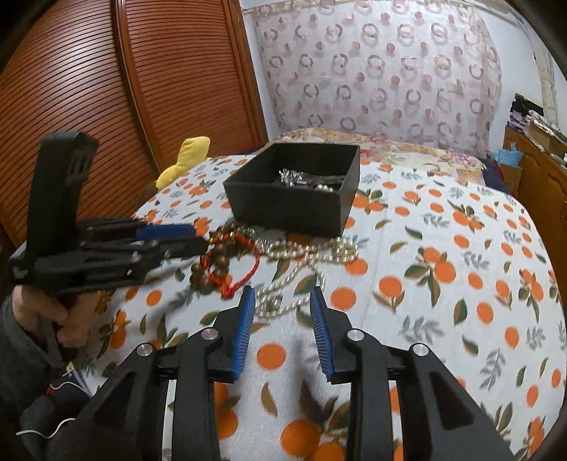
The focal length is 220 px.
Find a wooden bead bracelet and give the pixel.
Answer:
[220, 255]

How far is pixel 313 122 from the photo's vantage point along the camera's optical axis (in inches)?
77.86

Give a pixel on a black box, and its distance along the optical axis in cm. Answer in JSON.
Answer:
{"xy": [283, 209], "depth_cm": 21.5}

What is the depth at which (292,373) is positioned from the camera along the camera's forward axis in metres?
0.128

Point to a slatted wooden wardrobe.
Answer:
[106, 106]

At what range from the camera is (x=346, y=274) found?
0.182 m

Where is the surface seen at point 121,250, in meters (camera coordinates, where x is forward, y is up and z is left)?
(0.119, -0.008, 0.110)

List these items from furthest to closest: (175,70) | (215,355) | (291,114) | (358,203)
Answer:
(291,114) > (175,70) > (358,203) > (215,355)

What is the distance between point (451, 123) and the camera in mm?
1278

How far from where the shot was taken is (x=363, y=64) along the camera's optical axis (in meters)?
1.349

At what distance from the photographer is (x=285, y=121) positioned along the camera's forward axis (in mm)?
2103

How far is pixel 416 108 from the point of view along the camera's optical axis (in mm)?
1389

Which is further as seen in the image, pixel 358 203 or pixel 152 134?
pixel 152 134

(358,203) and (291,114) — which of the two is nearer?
(358,203)

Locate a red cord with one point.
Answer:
(245, 279)

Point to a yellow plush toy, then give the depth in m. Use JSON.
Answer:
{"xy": [187, 156], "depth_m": 0.591}

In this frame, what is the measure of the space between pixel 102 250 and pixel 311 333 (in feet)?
0.535

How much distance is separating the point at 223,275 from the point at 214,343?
13.0 cm

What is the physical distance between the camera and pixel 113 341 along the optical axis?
0.157m

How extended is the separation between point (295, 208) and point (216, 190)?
0.195 meters

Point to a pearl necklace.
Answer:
(304, 248)

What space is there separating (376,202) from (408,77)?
191.6 cm

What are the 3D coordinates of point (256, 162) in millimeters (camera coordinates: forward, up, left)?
(276, 101, 34)
